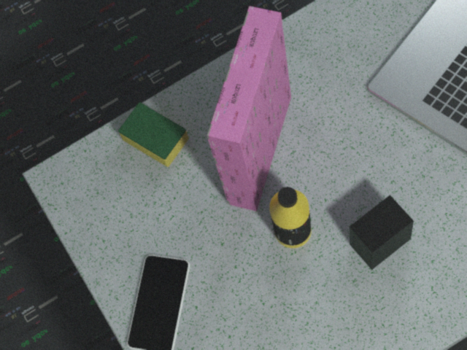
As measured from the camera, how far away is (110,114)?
2612 millimetres

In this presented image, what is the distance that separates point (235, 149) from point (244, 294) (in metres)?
0.305

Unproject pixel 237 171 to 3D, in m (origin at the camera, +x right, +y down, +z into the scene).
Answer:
(0.006, -0.005, 1.649)

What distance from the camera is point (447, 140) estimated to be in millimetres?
1807

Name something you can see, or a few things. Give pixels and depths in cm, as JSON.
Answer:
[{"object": "box", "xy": [381, 232], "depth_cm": 167.3}, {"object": "sponge", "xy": [153, 134], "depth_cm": 183.5}]

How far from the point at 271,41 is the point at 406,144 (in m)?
0.365

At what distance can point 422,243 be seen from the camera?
1757 millimetres

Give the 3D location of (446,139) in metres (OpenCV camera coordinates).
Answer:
(0.359, -0.060, 1.808)

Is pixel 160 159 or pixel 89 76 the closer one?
pixel 160 159

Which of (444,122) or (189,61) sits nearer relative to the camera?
(444,122)

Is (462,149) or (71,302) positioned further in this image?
(71,302)

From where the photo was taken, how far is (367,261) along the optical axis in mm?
1734

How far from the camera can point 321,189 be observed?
1.810m

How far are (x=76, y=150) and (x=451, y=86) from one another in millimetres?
660

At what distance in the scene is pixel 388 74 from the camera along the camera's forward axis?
73.29 inches

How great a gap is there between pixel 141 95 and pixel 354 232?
1070 mm

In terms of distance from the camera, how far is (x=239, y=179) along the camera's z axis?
5.515 ft

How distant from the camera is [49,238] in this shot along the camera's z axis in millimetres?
2510
